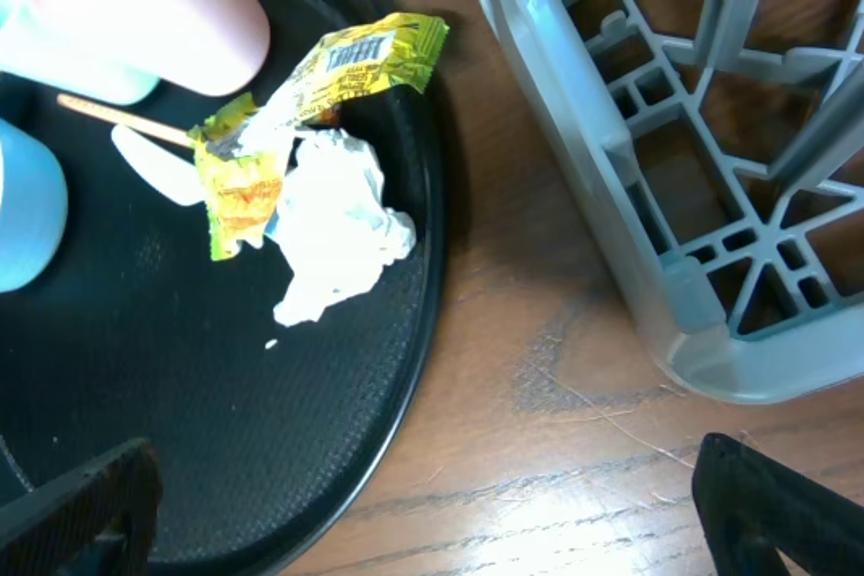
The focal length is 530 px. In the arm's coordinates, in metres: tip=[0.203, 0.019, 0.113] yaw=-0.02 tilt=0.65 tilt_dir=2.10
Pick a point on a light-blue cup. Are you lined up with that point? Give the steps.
Light-blue cup: pixel (16, 191)
Where the gripper would land, going straight down: (541, 410)
Gap right in the image ≈ -0.270 m
Gap up in the image ≈ 0.106 m
Image right, in the arm's axes = (cos(yaw), sin(yaw)) = (cos(-0.02), sin(-0.02)) = (1.000, -0.020)
Image up, in the arm's axes = (-sin(yaw), cos(yaw)) = (0.020, 1.000)
Move = gap right × image right + gap up × image up = -0.270 × (1.000, -0.020) + 0.106 × (0.020, 1.000) = (-0.268, 0.111) m
Target = tip + move = (0.203, 0.019) + (-0.268, 0.111) = (-0.065, 0.130) m
Length of the move = √((-0.268)² + 0.111²) = 0.290 m
Lined up (within 0.02 m)? 0.290 ≥ 0.02, so no
